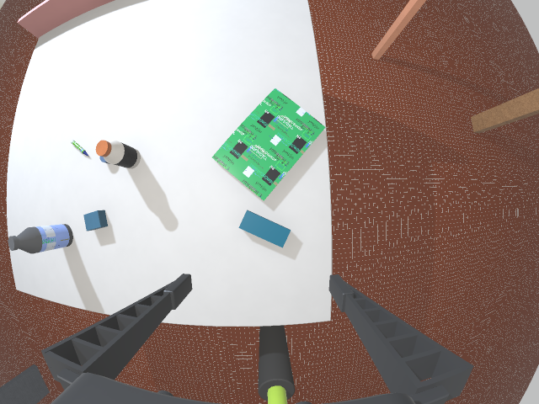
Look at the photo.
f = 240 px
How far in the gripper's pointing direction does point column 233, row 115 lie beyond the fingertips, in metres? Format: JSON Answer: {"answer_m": 0.320}
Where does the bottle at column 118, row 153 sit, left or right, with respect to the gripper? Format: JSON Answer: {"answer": "left"}
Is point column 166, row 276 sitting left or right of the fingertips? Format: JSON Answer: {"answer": "left"}
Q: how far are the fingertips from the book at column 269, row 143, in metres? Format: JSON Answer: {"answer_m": 0.344}
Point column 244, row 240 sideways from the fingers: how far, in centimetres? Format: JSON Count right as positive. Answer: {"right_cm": -4.7}
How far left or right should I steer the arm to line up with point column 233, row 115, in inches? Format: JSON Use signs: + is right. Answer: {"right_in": -2.8}
